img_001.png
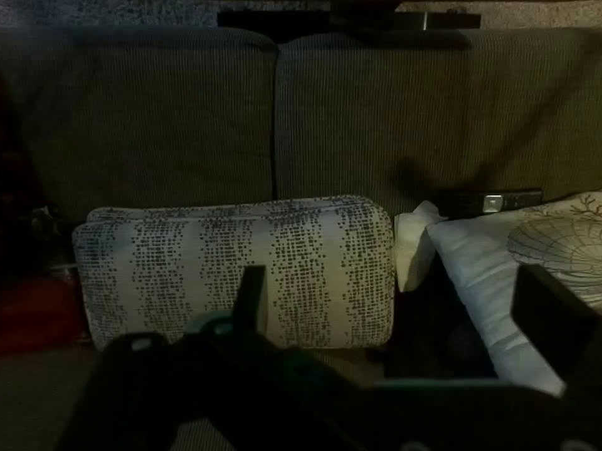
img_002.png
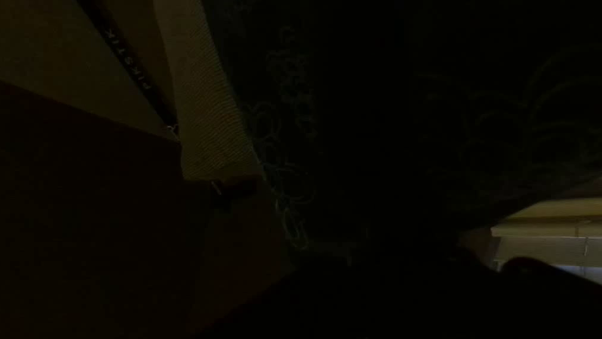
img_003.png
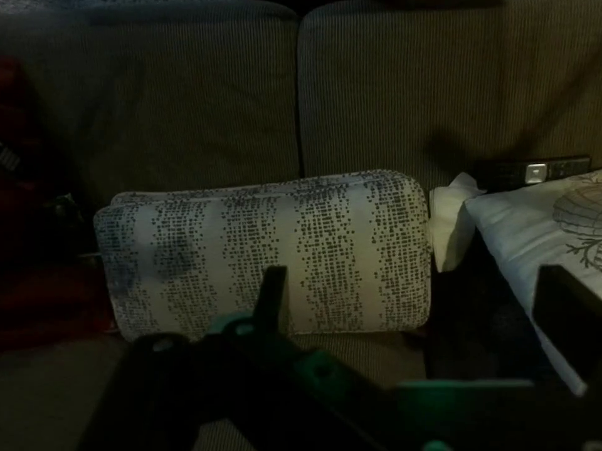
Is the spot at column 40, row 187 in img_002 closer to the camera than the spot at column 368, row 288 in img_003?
no
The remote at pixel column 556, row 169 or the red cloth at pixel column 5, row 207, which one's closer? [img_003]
the remote
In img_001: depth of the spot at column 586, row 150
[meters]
0.856 m
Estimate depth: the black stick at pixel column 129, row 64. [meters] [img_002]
0.870 m
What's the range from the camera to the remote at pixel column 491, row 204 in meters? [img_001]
0.884 m
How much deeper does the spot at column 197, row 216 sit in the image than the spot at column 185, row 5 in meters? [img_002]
0.537 m
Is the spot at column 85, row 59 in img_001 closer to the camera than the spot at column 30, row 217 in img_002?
yes
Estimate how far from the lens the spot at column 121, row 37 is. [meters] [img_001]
0.854 m
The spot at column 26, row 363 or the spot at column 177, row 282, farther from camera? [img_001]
the spot at column 26, row 363
